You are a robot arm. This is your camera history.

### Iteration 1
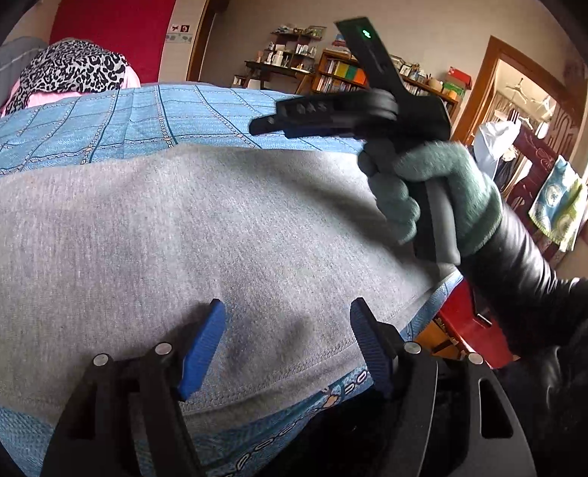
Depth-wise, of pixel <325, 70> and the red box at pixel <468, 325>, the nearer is the red box at pixel <468, 325>.
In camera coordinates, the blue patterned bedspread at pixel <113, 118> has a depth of 32.0 centimeters.

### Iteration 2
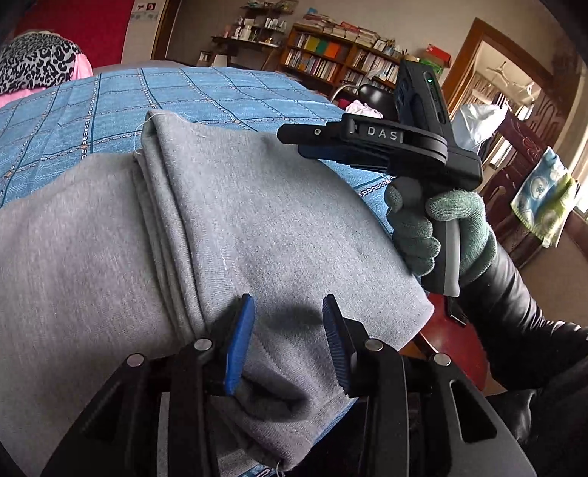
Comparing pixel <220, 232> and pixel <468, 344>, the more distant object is pixel <468, 344>.
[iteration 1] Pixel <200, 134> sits 33.4 centimeters from the camera.
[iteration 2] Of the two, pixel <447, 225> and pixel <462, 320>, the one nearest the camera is pixel <447, 225>.
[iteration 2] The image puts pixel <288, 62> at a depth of 210.0 centimeters.
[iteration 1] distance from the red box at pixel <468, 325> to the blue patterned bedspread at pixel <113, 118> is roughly 88.6 centimeters
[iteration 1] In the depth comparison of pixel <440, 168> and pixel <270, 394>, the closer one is pixel <270, 394>.
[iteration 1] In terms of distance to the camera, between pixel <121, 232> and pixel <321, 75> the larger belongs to pixel <321, 75>.
